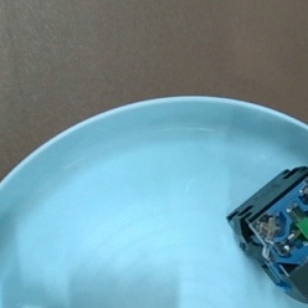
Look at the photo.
estimated 3D distance, the light-blue plate seen at (x=97, y=225) to pixel (x=145, y=209) (cm) ... 1.9
lens-to-pixel (x=210, y=254) distance (cm) ... 18.7
camera depth of the light-blue plate seen at (x=97, y=225) (cm) ... 18.2
lens-to-pixel (x=205, y=223) distance (cm) ... 18.7
distance between pixel (x=47, y=145) and pixel (x=210, y=254) (cm) ... 7.5
pixel (x=66, y=306) z distance from camera (cm) ... 18.0
pixel (x=145, y=209) depth value (cm) ... 18.5
camera-to-pixel (x=233, y=133) distance (cm) ... 18.4
